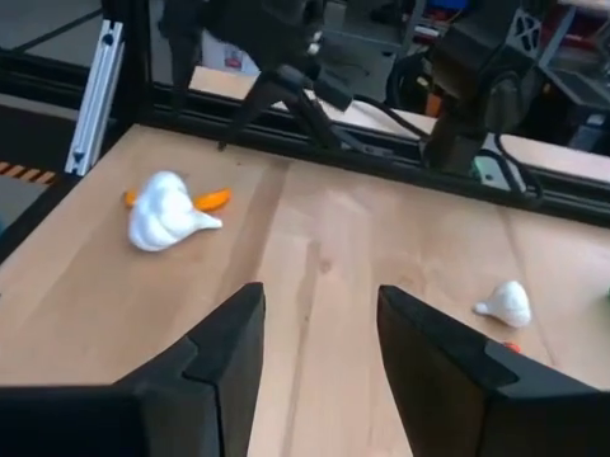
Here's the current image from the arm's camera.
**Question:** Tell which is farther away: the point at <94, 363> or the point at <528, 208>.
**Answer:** the point at <528, 208>

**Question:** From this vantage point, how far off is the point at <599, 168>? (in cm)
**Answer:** 57.7 cm

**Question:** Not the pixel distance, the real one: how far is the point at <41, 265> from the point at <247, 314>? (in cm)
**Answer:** 27.9 cm

